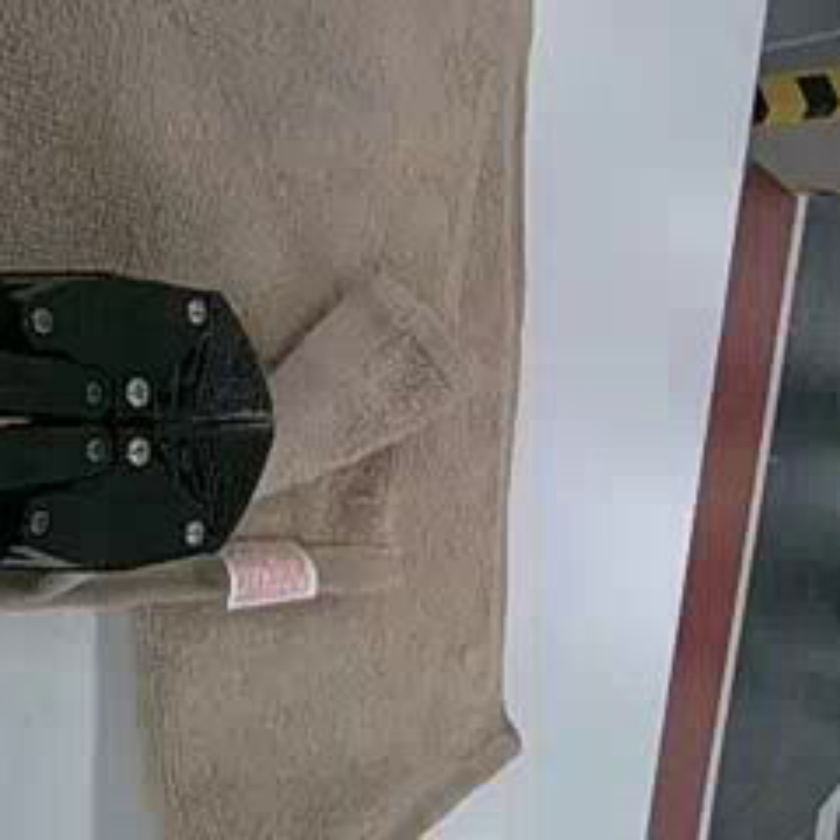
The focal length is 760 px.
### Width across the small tag near (271, 568), please.
About 0.018 meters.

